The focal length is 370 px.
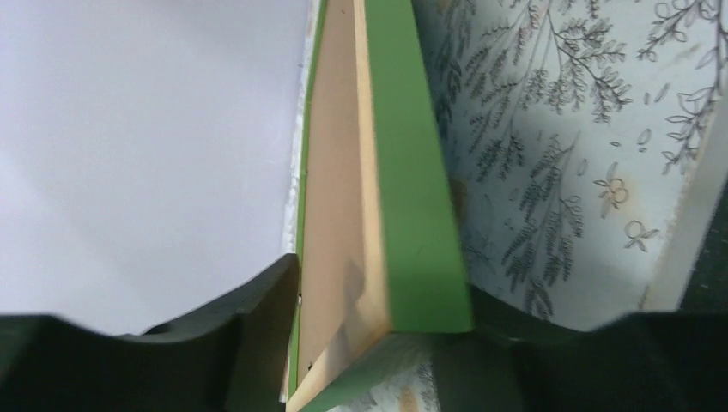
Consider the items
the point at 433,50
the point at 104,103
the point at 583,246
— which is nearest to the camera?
the point at 583,246

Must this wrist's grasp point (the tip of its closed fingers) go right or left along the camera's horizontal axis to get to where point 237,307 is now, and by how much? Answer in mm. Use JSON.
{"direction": "left", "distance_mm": 28}

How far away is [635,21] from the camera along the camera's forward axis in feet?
0.414

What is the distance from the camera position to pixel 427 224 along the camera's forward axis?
3.39 inches

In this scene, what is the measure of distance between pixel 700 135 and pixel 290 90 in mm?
708

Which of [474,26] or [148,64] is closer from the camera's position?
[474,26]

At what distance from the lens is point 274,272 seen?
115mm

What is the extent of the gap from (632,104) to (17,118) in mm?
817

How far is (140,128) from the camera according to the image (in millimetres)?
660

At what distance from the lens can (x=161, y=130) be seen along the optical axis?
673 mm

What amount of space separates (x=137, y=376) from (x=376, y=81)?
0.298 feet

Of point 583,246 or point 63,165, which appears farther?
point 63,165

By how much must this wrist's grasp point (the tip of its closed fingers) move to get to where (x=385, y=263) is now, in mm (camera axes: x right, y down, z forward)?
(6, -7, -70)

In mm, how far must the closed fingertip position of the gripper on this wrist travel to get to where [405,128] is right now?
65

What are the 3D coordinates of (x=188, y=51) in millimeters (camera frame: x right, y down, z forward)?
(-318, -285, 656)

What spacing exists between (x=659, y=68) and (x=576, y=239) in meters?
0.064

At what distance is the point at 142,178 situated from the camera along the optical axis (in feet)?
2.233

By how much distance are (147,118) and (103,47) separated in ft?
0.416

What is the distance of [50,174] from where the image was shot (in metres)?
0.629

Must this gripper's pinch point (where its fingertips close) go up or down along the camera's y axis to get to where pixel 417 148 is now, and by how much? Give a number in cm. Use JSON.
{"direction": "up", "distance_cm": 3.5}

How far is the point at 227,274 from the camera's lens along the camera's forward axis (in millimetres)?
783

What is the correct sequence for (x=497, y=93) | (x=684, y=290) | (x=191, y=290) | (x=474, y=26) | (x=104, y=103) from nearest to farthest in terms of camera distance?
(x=684, y=290), (x=497, y=93), (x=474, y=26), (x=104, y=103), (x=191, y=290)

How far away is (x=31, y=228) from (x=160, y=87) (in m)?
0.335

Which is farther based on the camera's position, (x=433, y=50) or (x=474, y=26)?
(x=433, y=50)

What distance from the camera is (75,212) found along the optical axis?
65.5 centimetres

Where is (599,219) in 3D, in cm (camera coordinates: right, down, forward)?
(8.5, 0.3, 13.4)

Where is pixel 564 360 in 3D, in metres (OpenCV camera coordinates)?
(0.025, 0.019, 0.045)
